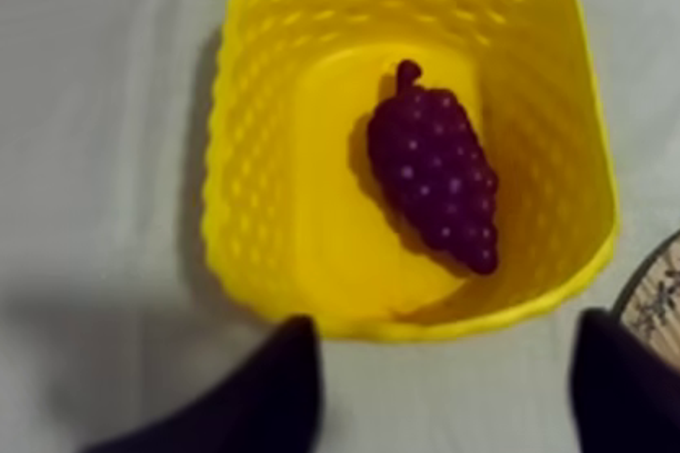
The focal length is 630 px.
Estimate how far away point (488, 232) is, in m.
0.369
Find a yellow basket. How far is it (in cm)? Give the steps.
Position in the image: (250, 188)
Opposite edges: (207, 130), (605, 130)
Apparent span = 605 - 207 = 398 px
Real span ≈ 19.3 cm
Distance = focal length × real span / apparent span = 630 × 19.3 / 398 = 30.6 cm
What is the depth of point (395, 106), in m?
0.367
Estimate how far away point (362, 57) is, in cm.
42.7
